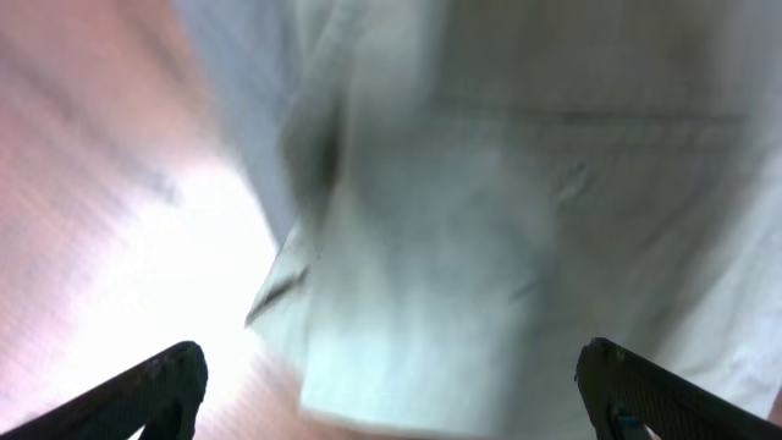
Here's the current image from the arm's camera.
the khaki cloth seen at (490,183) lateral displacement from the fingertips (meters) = right: 0.037
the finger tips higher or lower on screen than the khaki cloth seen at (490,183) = lower
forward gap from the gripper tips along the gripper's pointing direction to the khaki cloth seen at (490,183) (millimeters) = 71
